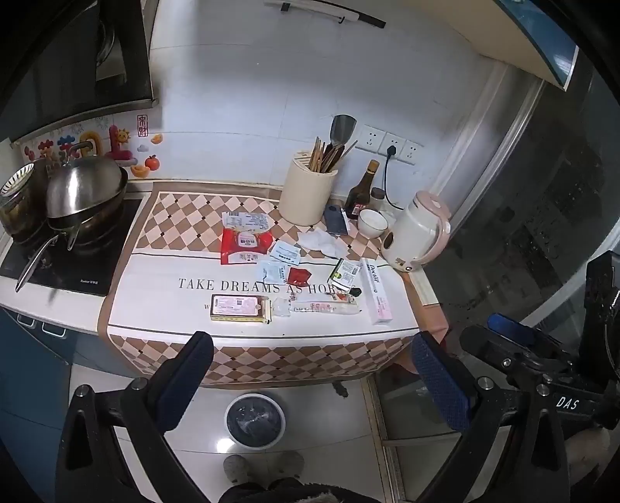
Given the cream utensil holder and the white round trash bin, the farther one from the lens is the white round trash bin.
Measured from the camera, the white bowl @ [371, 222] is 85 cm away.
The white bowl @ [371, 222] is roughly 11 cm across.
